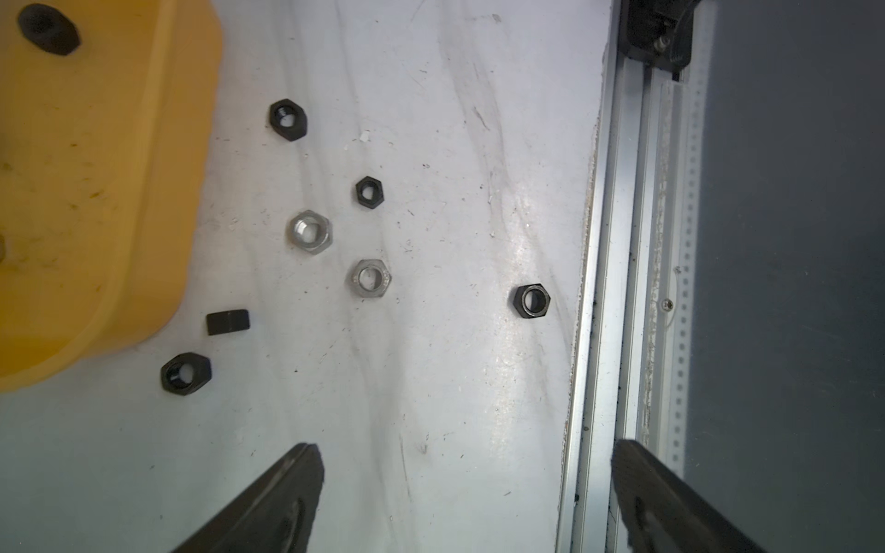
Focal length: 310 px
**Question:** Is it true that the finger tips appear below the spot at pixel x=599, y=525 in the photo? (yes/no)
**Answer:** no

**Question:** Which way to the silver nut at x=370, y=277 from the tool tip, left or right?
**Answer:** left

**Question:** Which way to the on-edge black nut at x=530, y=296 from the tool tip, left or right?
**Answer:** right

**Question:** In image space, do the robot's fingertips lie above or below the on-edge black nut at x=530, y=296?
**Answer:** below

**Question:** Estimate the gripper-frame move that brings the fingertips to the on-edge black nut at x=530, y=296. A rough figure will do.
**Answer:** right 6 centimetres, down 3 centimetres, forward 14 centimetres

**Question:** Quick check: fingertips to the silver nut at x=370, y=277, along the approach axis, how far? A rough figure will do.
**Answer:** 13 centimetres

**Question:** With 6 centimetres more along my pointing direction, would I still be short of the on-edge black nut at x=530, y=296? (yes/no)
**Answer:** yes

